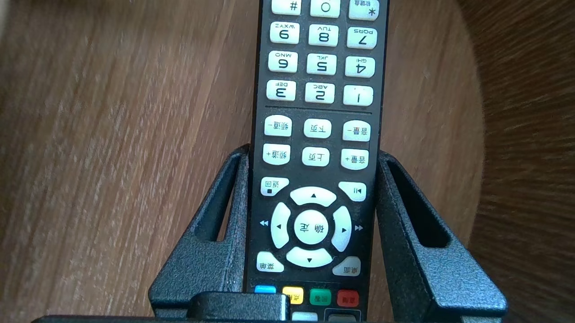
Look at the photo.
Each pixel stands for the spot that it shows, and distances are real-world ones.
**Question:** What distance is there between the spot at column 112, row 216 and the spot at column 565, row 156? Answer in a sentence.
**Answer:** The straight-line distance between the spot at column 112, row 216 and the spot at column 565, row 156 is 19.7 centimetres.

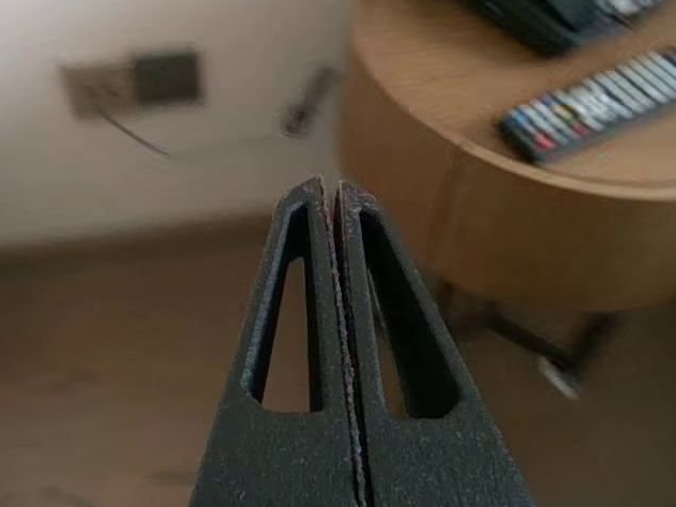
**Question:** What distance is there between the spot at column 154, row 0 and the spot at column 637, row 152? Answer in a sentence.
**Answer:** The straight-line distance between the spot at column 154, row 0 and the spot at column 637, row 152 is 51.5 centimetres.

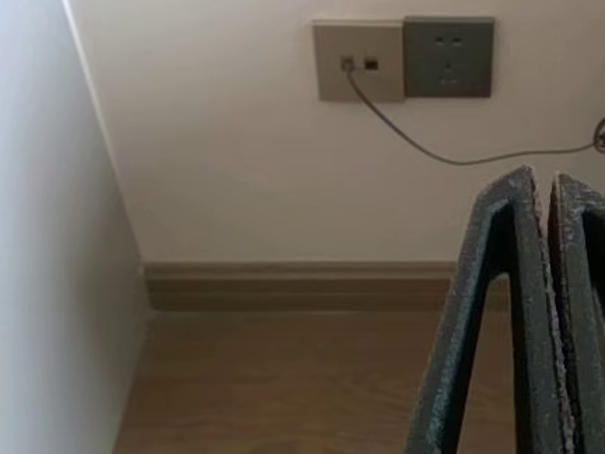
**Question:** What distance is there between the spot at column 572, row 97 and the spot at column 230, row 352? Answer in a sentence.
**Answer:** The straight-line distance between the spot at column 572, row 97 and the spot at column 230, row 352 is 47.5 centimetres.

